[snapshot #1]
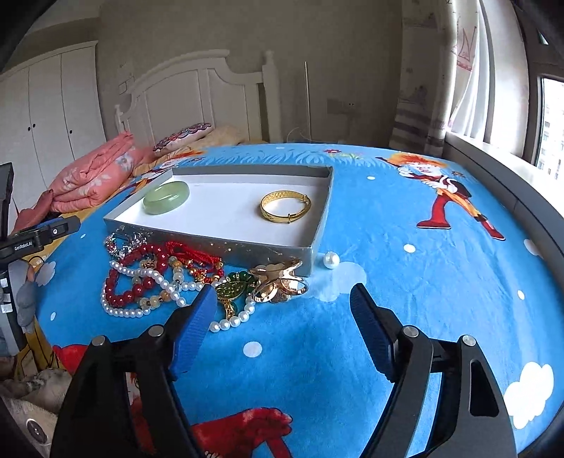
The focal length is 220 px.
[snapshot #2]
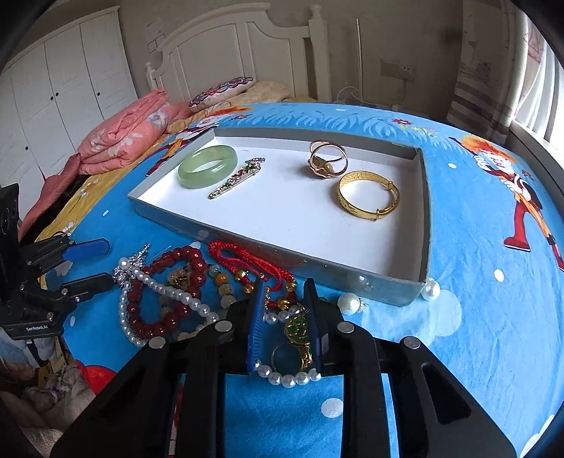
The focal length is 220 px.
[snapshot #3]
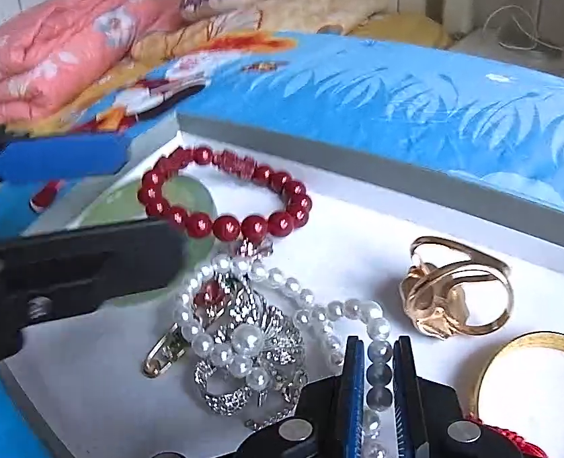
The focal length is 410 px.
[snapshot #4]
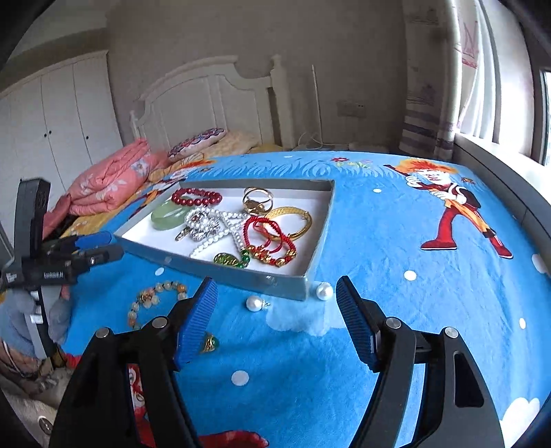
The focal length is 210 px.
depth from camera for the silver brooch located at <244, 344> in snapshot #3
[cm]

around 13.8 centimeters

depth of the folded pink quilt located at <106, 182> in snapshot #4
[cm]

around 84.5 centimeters

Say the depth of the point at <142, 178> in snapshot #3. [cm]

around 19.4 centimeters

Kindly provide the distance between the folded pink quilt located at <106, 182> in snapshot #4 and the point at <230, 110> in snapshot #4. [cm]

around 85.7 centimeters

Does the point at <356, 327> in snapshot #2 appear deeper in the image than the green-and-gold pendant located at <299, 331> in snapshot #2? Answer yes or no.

no

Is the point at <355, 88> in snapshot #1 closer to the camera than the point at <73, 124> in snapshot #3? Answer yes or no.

no

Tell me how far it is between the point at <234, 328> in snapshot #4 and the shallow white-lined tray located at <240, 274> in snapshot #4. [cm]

around 4.6 centimeters

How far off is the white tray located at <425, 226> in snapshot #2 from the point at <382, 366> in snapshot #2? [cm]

around 10.5 centimeters

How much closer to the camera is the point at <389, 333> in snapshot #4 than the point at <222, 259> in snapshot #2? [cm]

8.8 centimeters

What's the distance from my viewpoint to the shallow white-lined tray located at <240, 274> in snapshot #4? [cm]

around 17.1 centimeters

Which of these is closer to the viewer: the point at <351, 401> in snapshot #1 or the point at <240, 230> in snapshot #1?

the point at <351, 401> in snapshot #1

